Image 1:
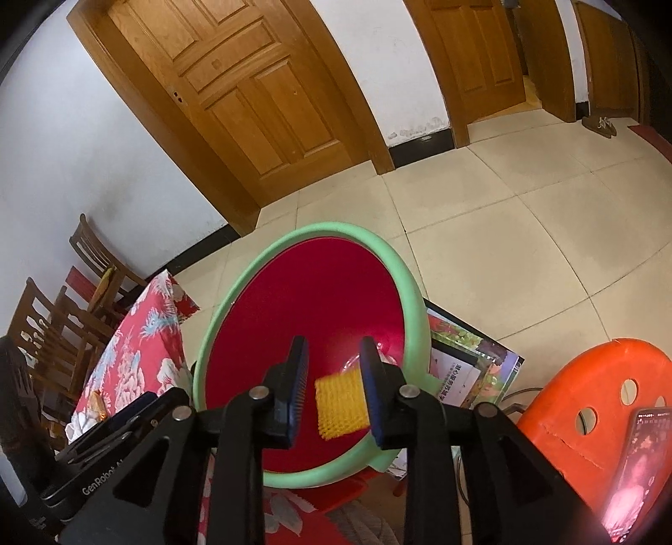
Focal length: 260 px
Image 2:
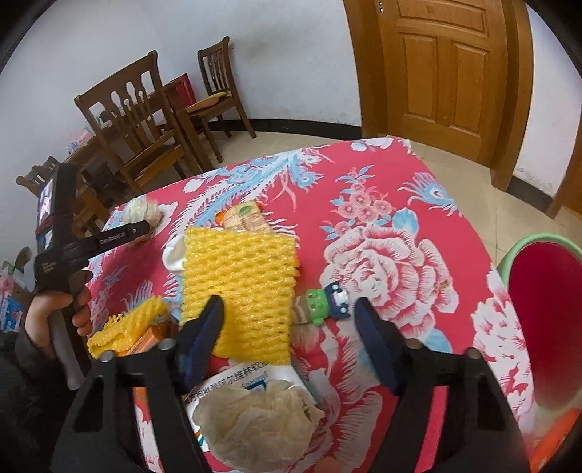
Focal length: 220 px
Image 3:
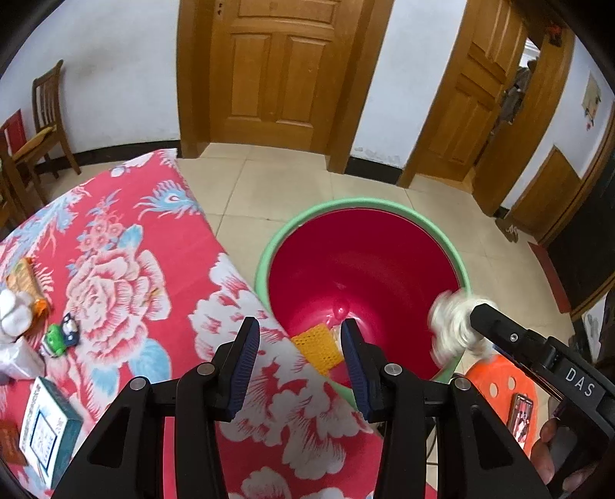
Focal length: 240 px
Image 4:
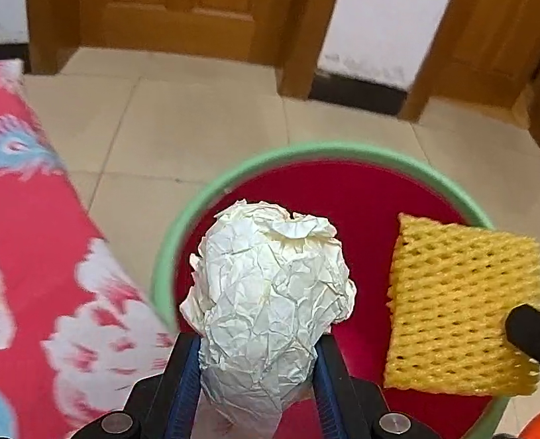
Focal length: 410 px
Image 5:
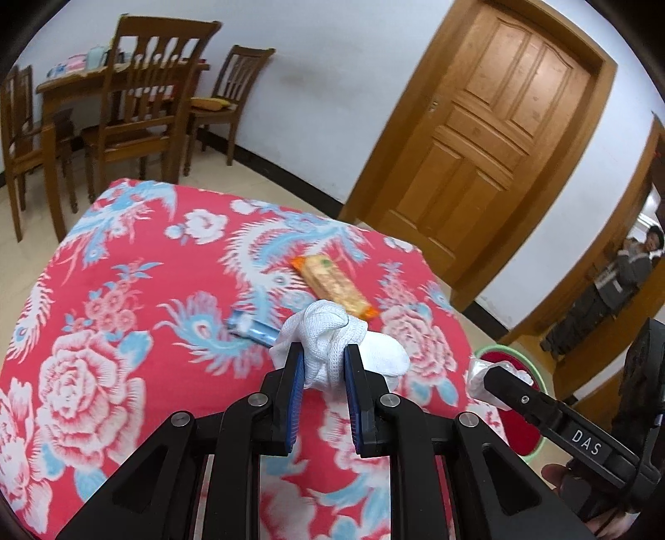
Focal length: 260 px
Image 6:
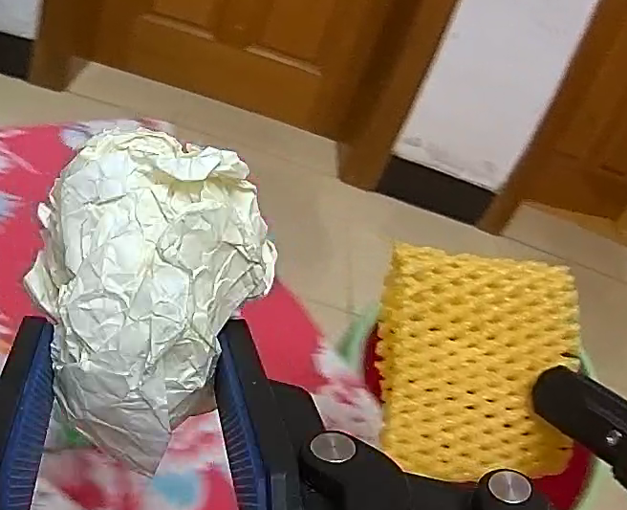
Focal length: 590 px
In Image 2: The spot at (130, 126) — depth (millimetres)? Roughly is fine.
approximately 714mm
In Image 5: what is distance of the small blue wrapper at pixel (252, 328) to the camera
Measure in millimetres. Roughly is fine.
approximately 214mm
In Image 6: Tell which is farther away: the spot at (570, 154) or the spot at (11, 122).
the spot at (570, 154)
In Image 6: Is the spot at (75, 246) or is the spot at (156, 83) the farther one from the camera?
the spot at (156, 83)
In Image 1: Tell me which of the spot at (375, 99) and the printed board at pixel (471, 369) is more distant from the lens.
the spot at (375, 99)
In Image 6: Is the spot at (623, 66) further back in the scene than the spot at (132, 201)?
yep
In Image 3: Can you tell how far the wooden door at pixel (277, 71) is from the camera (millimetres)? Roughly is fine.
approximately 997mm
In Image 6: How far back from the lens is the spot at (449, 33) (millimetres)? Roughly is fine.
approximately 1344mm
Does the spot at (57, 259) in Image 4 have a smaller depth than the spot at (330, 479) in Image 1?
nope
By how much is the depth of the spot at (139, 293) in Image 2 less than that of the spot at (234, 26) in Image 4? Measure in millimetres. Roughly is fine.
1154mm
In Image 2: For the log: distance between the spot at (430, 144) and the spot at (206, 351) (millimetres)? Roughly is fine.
approximately 1593mm
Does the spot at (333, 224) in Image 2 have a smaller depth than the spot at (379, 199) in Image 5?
yep
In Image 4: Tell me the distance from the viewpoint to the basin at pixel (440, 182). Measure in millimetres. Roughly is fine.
approximately 295mm
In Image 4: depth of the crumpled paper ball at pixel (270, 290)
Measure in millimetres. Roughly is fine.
approximately 106mm
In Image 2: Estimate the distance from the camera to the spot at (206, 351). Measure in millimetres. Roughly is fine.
approximately 83mm
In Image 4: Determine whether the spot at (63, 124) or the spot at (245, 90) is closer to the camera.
the spot at (63, 124)
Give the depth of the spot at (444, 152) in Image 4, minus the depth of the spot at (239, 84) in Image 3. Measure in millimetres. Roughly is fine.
334mm
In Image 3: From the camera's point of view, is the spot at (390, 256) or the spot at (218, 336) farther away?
the spot at (390, 256)
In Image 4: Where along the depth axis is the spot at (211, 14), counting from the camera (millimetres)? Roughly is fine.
approximately 1326mm
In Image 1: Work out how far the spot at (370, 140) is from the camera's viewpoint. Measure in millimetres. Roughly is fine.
approximately 1099mm
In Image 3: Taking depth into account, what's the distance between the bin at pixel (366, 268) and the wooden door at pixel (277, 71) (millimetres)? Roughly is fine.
approximately 1256mm
